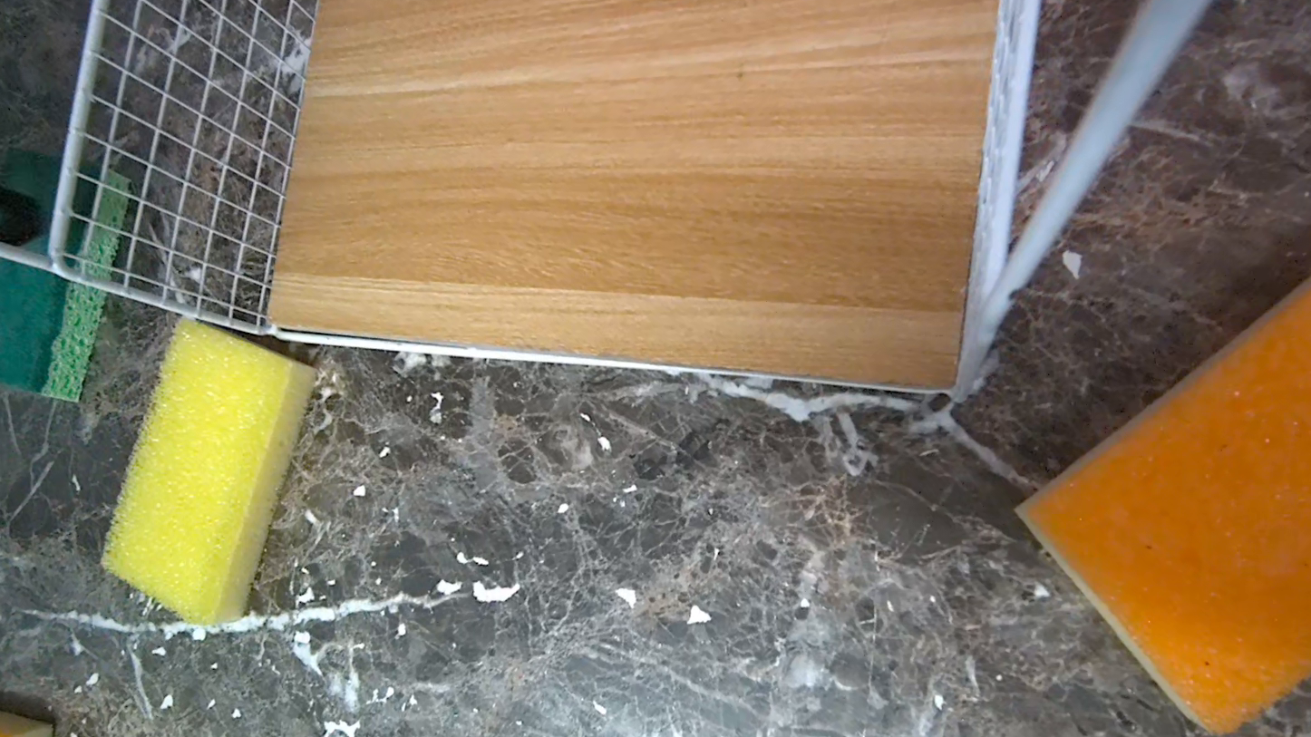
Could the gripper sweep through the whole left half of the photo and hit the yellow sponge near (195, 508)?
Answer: yes
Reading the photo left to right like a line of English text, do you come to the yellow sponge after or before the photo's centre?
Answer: before
